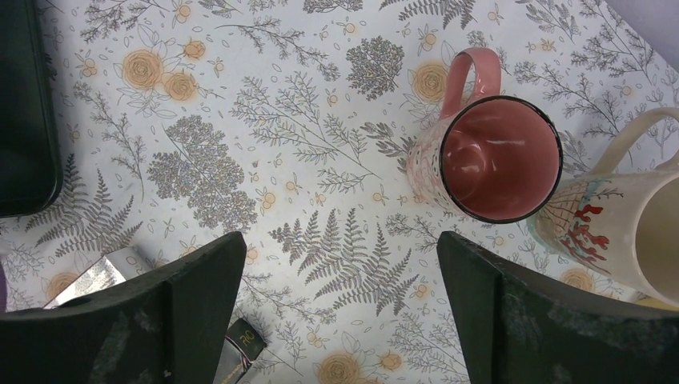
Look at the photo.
Operator: Which way, right or left, would the pink mug at (x=500, y=156) travel in the picture if someone kicked it straight away from the cream mug at (x=624, y=224)?
Robot: Left
Operator: Imagine showing someone this image flipped left-to-right; which object would they see farther right, the cream mug at (x=624, y=224) or the pink mug at (x=500, y=156)?
Robot: The pink mug
Operator: If the picture loses rows of pixels from its top, does the cream mug at (x=624, y=224) outlast the pink mug at (x=500, y=156)?
Robot: Yes
Operator: Which of the cream mug at (x=624, y=224) or the pink mug at (x=500, y=156) has the larger y coordinate if y increases downward in the image?
Robot: The cream mug
